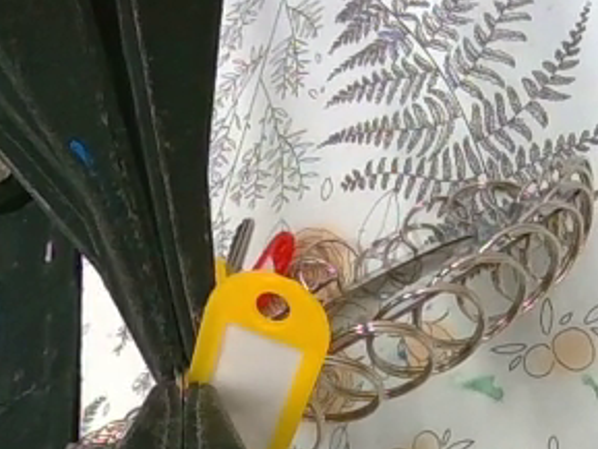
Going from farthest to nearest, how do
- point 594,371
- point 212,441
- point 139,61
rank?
point 594,371, point 139,61, point 212,441

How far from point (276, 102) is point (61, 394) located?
0.157 meters

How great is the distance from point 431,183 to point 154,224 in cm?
16.5

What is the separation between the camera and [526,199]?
0.264m

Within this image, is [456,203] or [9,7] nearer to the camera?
[9,7]

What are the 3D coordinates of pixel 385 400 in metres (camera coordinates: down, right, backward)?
(0.056, 0.027, -0.260)

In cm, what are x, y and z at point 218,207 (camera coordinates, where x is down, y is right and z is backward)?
(-0.7, -3.4, -33.8)

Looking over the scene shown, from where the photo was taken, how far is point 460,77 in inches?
11.79

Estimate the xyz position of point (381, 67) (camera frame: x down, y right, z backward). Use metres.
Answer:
(-0.059, 0.031, -0.322)

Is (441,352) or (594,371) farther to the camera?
(441,352)

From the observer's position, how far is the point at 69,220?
164 mm

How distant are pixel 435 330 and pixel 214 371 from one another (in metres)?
0.129

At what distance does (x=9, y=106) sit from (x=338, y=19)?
8.57 inches

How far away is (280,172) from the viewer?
1.074 feet

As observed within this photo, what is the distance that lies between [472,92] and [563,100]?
32mm

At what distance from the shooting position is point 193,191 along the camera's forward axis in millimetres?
139

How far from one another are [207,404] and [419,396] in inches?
5.59

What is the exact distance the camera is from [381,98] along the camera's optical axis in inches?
12.42

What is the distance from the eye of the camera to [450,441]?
0.245m

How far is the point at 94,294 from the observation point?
0.358 meters

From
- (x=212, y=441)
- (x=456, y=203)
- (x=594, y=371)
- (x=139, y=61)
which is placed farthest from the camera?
(x=456, y=203)

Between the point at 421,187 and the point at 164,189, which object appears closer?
the point at 164,189

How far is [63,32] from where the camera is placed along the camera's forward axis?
12.3cm
